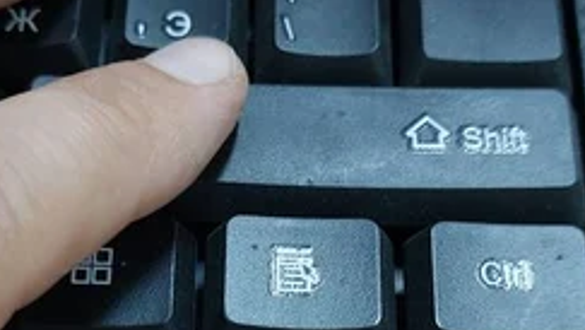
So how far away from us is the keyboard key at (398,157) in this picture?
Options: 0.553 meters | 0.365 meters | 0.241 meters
0.241 meters
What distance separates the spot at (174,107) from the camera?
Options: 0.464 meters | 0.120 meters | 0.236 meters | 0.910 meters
0.236 meters
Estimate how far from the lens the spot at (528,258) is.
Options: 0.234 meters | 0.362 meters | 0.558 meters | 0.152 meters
0.234 meters
